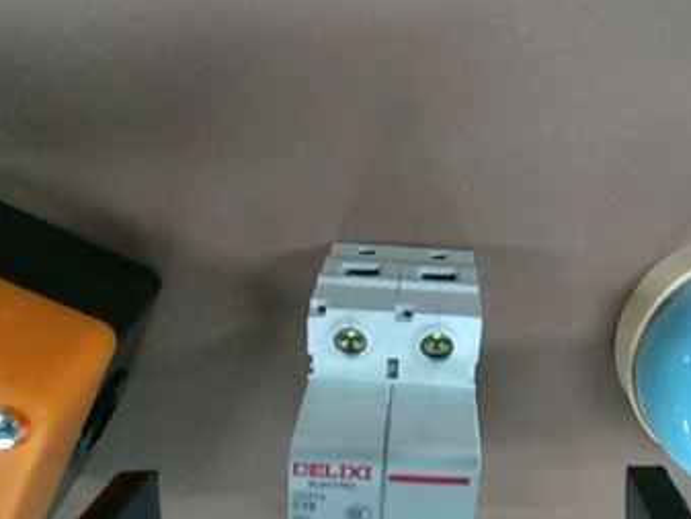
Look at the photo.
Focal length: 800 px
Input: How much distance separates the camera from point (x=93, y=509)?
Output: Approximately 14.2 cm.
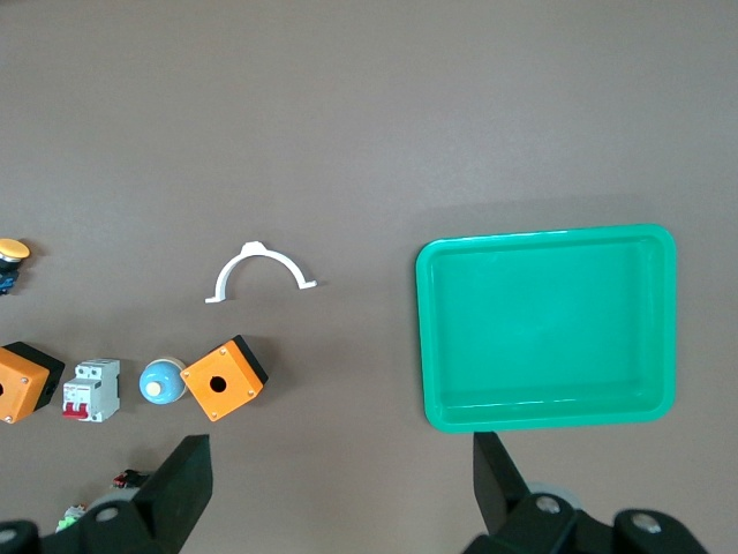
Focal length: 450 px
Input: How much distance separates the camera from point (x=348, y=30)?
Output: Approximately 57.2 cm.
